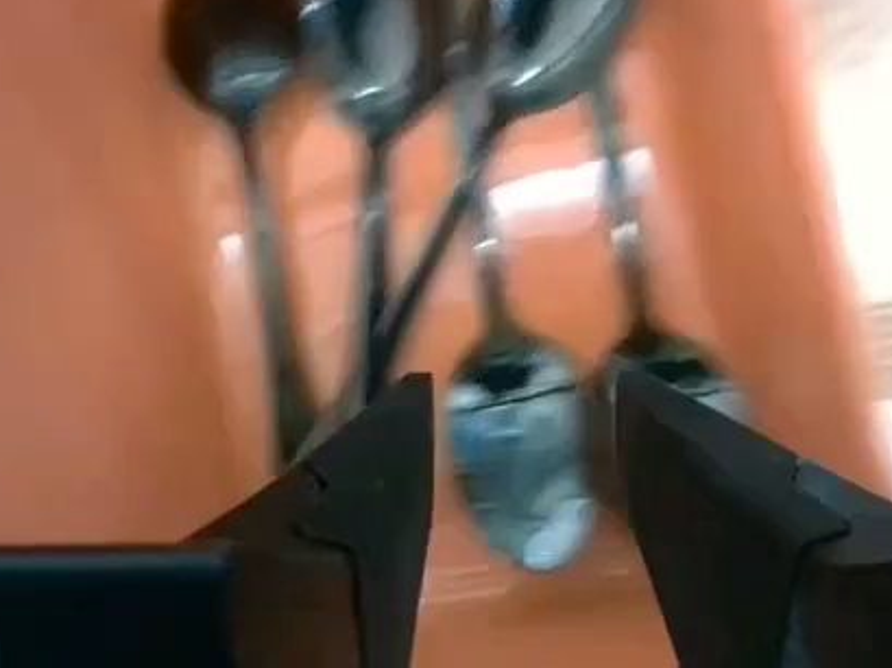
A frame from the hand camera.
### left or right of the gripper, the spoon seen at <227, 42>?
left

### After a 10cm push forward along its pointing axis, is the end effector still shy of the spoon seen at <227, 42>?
yes

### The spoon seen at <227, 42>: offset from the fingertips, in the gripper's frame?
8.4cm left / 5.1cm up / 13.6cm forward

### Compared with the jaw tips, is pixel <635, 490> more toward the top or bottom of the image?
bottom

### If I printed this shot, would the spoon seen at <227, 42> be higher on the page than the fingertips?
yes

